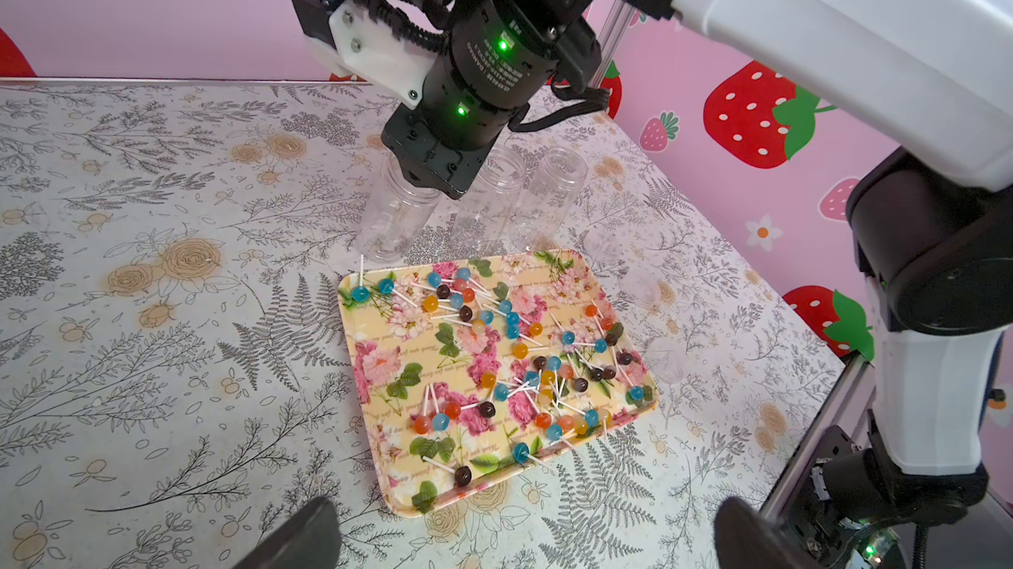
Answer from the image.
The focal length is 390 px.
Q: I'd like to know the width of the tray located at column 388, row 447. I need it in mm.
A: 291 mm
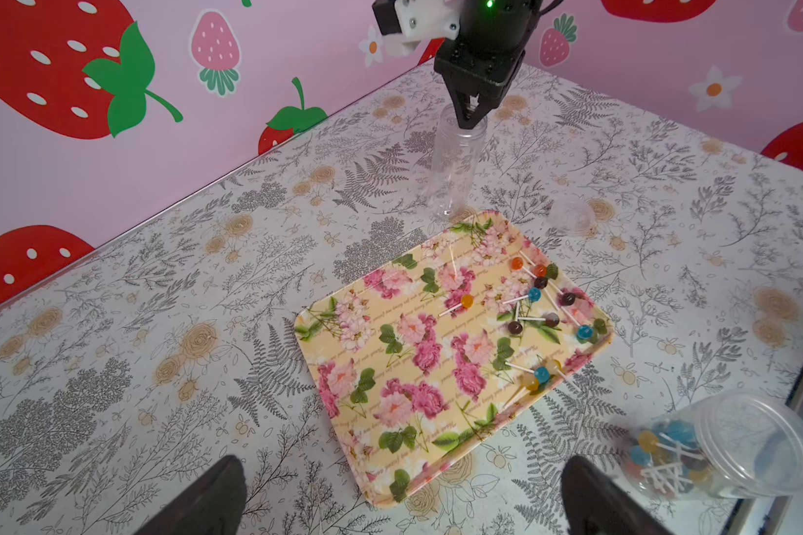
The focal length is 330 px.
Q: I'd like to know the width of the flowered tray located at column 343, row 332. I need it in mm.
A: 293 mm
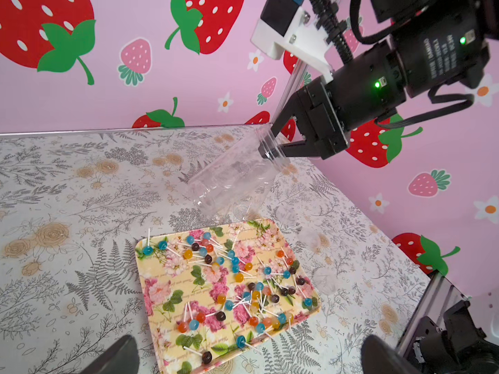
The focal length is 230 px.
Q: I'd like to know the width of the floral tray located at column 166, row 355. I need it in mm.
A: 292 mm
